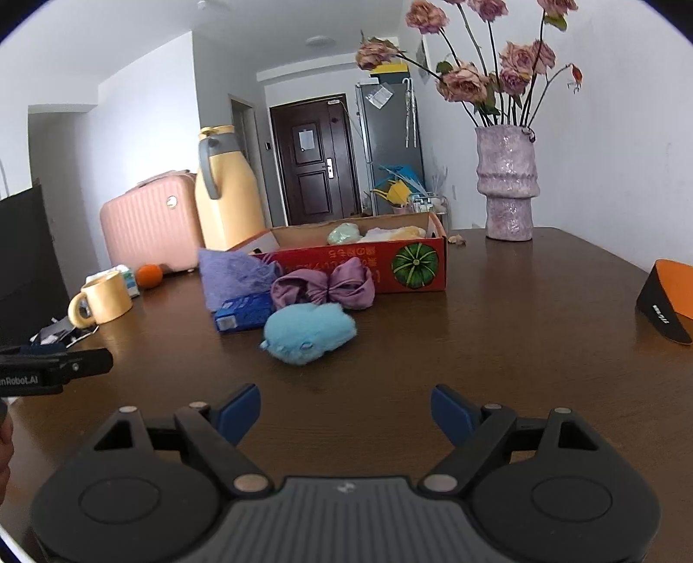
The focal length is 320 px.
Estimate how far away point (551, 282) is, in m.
0.386
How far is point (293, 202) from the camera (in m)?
4.826
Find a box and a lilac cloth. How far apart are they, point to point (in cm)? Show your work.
Box: at (415, 264), depth ≈ 39.3 cm
Lilac cloth: at (350, 286), depth ≈ 37.3 cm
Difference in the image plane ≈ 8.6 cm
Depth difference = 39.3 - 37.3 = 2.0 cm
Total distance = √(difference in the image plane² + depth difference²) = √(8.6² + 2.0²) = 8.8 cm
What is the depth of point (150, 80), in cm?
213.5
